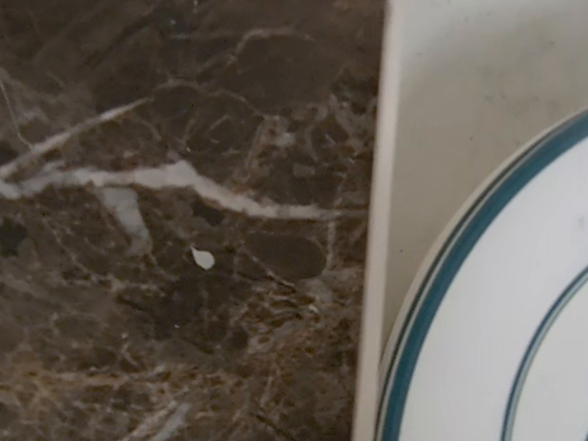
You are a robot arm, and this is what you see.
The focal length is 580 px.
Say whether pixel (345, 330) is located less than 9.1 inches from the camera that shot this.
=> Yes.
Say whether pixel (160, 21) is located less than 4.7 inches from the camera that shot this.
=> No.
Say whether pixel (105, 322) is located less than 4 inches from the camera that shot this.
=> No.
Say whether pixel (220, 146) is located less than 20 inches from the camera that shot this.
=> Yes.
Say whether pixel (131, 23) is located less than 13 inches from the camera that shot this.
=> Yes.
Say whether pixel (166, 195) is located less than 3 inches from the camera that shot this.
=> No.
